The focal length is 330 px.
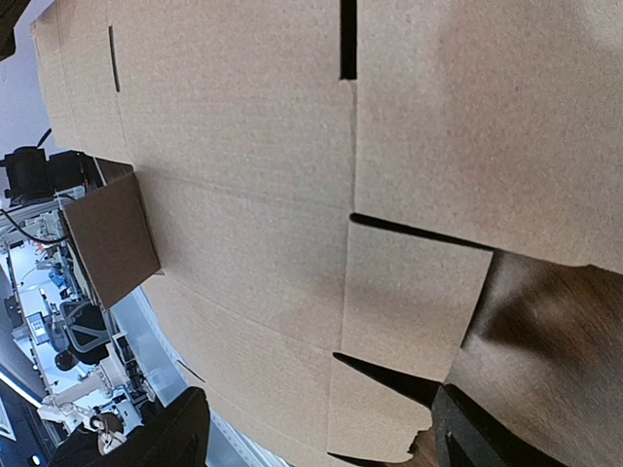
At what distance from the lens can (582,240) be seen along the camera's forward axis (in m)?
0.07

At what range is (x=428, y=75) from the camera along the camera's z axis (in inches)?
2.95

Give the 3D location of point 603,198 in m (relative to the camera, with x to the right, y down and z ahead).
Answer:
(0.073, -0.008, 0.061)

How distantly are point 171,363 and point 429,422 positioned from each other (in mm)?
368

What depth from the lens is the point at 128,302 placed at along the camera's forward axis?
48.0 centimetres

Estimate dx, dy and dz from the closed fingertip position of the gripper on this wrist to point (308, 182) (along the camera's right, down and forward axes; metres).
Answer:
(-0.004, -0.072, 0.022)

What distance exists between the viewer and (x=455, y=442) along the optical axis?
76 millimetres

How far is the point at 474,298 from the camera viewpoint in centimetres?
9.6

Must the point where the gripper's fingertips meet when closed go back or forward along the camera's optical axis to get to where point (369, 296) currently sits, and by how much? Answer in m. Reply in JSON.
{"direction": "forward", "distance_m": 0.028}

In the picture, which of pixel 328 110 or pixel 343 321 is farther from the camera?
pixel 343 321

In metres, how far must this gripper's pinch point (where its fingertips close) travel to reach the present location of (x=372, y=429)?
0.09

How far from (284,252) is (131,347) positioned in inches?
28.88

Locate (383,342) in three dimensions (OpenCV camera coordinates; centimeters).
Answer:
(2.7, 4.5, 12.7)

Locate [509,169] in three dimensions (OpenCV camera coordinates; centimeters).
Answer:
(5.0, -1.6, 7.5)

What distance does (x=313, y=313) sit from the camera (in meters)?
0.14

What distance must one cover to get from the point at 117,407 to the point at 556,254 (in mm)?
2470

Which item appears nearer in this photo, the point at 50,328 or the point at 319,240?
the point at 319,240

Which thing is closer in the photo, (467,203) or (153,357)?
(467,203)

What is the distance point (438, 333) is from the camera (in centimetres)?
11.0

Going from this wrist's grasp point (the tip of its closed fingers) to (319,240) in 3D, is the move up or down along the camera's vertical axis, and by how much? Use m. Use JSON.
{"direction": "up", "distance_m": 0.051}

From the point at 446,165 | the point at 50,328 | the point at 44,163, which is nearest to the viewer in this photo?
the point at 446,165

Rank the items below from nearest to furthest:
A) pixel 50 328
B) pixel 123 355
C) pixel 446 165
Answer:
pixel 446 165 → pixel 123 355 → pixel 50 328

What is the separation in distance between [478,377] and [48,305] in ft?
9.71

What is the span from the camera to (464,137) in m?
0.08

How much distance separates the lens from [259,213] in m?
0.14

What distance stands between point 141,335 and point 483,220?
0.56 meters

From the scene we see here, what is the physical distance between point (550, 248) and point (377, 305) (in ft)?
0.22
